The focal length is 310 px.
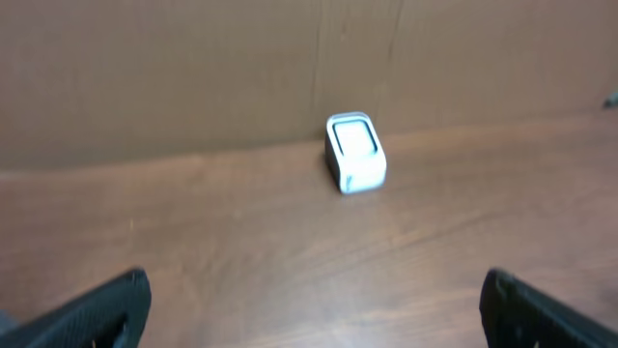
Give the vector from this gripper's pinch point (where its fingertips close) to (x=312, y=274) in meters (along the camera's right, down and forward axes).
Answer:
(0.004, 0.113, 0.372)

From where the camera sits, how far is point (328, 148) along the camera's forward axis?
1.949ft

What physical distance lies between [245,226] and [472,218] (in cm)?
39.9

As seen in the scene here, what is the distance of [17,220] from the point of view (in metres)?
0.504

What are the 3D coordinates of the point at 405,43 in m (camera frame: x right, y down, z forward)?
(0.177, -0.244, 0.582)

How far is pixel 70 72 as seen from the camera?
1.627 feet

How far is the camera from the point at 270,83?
0.581m

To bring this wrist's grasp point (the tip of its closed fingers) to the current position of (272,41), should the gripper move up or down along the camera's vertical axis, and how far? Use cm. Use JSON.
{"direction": "up", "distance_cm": 25.9}

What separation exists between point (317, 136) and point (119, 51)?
39.2cm

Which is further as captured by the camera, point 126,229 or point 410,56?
point 410,56

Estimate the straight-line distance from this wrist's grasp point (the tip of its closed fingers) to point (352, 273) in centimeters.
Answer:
39.9

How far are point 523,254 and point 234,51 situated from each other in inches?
23.10

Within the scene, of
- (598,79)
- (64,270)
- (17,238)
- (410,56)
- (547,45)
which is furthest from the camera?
(598,79)

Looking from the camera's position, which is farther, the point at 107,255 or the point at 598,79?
the point at 598,79

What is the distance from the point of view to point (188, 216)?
0.530 meters

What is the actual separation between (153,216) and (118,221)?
5.4 centimetres

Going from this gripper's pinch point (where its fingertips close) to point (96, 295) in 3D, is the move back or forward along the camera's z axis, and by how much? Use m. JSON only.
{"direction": "back", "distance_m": 0.021}

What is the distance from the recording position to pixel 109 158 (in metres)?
0.621

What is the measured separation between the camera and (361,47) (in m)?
0.569

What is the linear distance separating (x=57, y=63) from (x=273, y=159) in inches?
15.08

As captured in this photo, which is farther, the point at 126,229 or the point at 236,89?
the point at 236,89

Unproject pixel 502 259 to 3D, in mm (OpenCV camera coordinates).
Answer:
(311, 136, 503)

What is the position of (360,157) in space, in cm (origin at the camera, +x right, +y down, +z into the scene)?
(8.9, -3.2, 55.6)

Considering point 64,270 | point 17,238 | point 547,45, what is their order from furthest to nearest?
point 547,45 > point 17,238 > point 64,270

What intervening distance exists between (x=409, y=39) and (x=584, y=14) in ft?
1.227

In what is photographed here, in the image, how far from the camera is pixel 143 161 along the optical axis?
0.613 metres

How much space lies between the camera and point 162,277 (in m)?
0.450
